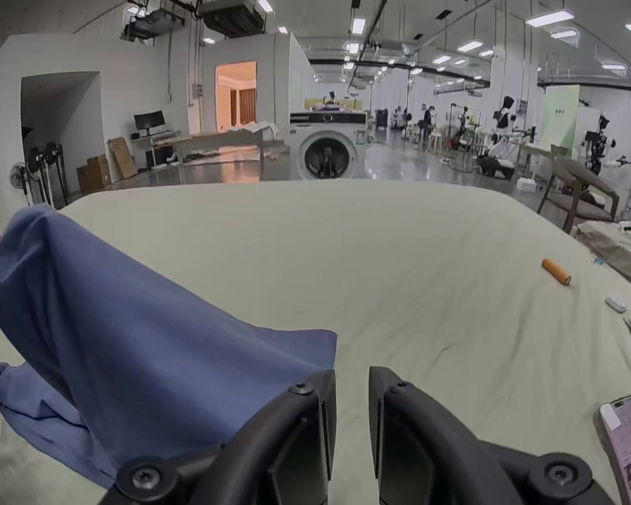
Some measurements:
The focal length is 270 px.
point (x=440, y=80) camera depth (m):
6.22
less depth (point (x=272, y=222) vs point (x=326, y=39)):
point (x=272, y=222)
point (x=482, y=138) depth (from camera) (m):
5.75
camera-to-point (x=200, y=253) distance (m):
0.49
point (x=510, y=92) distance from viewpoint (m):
4.60
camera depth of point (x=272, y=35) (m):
5.23
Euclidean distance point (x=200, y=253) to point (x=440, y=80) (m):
8.59
